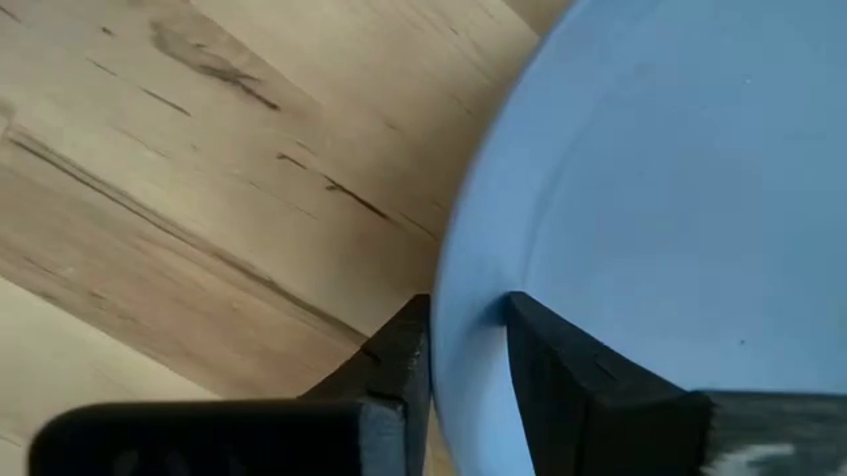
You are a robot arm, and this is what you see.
Is the separation between the plate near [651, 204] and the tool tip below 4 cm? (yes/no) Answer: no
